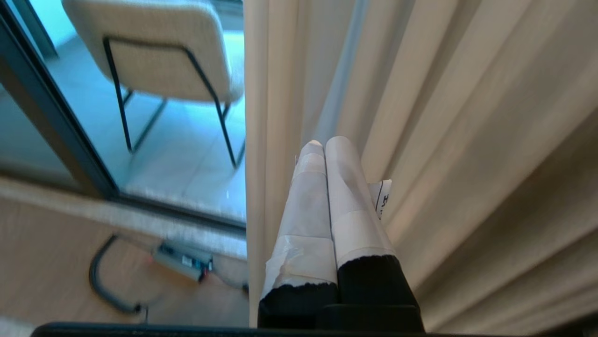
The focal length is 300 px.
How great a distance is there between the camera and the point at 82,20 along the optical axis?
1.066m

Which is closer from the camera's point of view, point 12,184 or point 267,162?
point 267,162

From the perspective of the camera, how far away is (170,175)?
1.608 meters

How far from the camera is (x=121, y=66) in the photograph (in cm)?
122.9

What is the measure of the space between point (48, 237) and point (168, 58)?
921 mm

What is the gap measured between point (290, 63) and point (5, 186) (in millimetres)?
1658

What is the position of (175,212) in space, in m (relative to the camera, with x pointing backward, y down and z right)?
(-1.441, 0.192, -0.607)

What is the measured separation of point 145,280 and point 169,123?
973 mm

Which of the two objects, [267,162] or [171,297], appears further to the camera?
[171,297]

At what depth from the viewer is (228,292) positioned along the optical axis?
4.071 ft

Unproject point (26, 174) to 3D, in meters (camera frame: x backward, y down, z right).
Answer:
(-1.336, 0.005, -1.246)

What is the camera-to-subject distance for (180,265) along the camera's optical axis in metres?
1.222

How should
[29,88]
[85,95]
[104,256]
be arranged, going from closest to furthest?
[29,88]
[104,256]
[85,95]

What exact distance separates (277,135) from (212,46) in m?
0.776

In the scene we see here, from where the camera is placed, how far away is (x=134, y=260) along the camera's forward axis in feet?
4.152

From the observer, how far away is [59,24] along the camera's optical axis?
2148 millimetres

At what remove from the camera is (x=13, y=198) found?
133.4 centimetres
